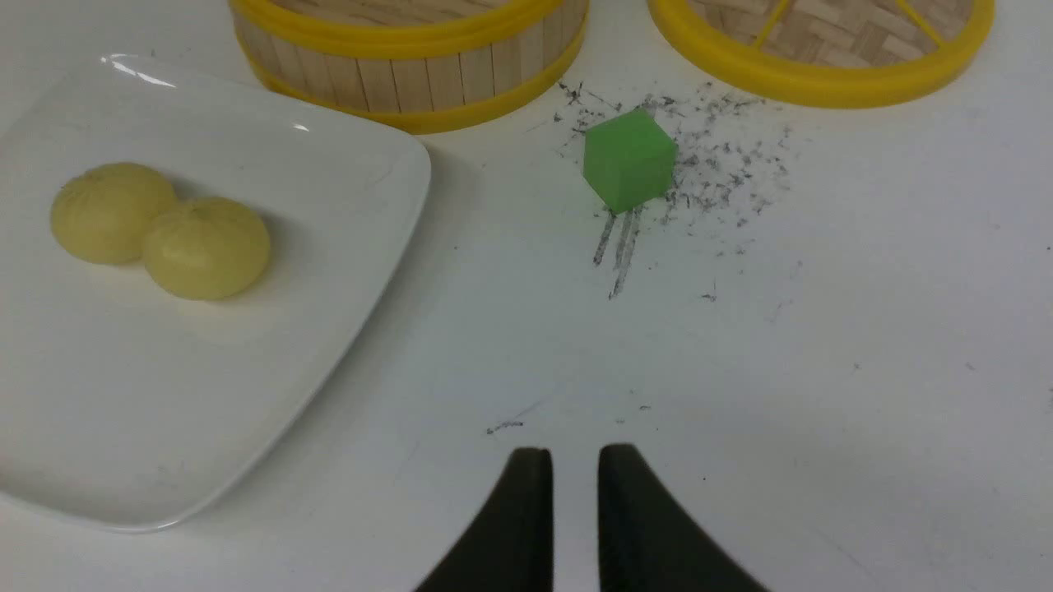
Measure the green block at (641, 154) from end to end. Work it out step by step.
Actual span ≈ 5.2 cm
Edges: (585, 179), (673, 141)
Span in pixels = √((673 - 585)² + (179 - 141)²) = 96 px
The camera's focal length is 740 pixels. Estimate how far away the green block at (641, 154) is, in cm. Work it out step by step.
Distance from the camera = focal length × actual span / span in pixels = 740 × 5.2 / 96 = 40.1 cm
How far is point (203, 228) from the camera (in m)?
0.33
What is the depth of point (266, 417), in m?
0.32
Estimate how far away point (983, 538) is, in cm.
30.4
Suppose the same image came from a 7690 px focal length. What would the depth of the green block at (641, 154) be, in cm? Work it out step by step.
Distance from the camera = focal length × actual span / span in pixels = 7690 × 5.2 / 96 = 416.5 cm
